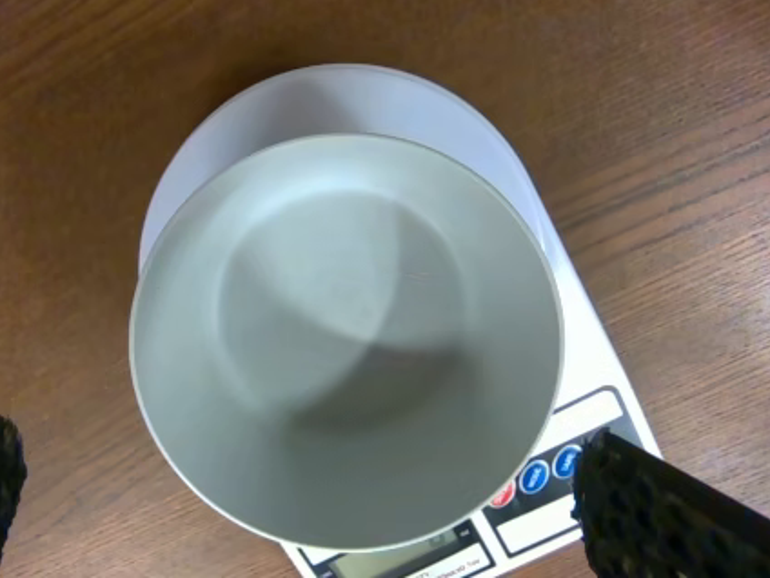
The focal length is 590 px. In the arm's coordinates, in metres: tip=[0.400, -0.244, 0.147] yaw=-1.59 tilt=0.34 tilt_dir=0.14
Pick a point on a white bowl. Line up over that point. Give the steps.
White bowl: at (347, 322)
Going straight down, the gripper lands at: (325, 311)
Gap right in the picture ≈ 0.008 m
Gap up in the picture ≈ -0.004 m
Picture right, in the arm's axes = (cos(yaw), sin(yaw)) = (cos(-1.59), sin(-1.59)) = (-0.019, -1.000)
Picture up, in the arm's axes = (-sin(yaw), cos(yaw)) = (1.000, -0.019)
Move = gap right * picture right + gap up * picture up = 0.008 * (-0.019, -1.000) + (-0.004) * (1.000, -0.019) = (-0.004, -0.008) m
Goal = tip + move = (0.400, -0.244) + (-0.004, -0.008) = (0.396, -0.252) m
Length of the move = sqrt((-0.004)^2 + (-0.008)^2) = 0.009 m
Lined up before moving (within 0.02 m)? 0.009 < 0.02, so yes
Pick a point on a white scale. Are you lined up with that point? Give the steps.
White scale: at (331, 97)
Going straight down, the gripper lands at: (325, 311)
Gap right in the picture ≈ 0.001 m
Gap up in the picture ≈ 0.073 m
Picture right, in the arm's axes = (cos(yaw), sin(yaw)) = (cos(-1.59), sin(-1.59)) = (-0.019, -1.000)
Picture up, in the arm's axes = (-sin(yaw), cos(yaw)) = (1.000, -0.019)
Move = gap right * picture right + gap up * picture up = 0.001 * (-0.019, -1.000) + 0.073 * (1.000, -0.019) = (0.073, -0.002) m
Goal = tip + move = (0.400, -0.244) + (0.073, -0.002) = (0.473, -0.246) m
Length of the move = sqrt(0.073^2 + (-0.002)^2) = 0.073 m
Lined up (within 0.02 m)? 0.073 >= 0.02, so no
